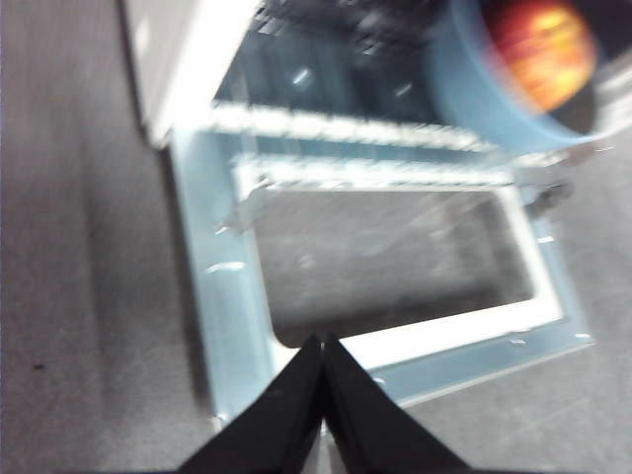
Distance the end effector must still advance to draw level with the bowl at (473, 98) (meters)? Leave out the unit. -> 0.175
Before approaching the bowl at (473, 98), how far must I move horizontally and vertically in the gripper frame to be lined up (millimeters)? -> 88 right, 55 up
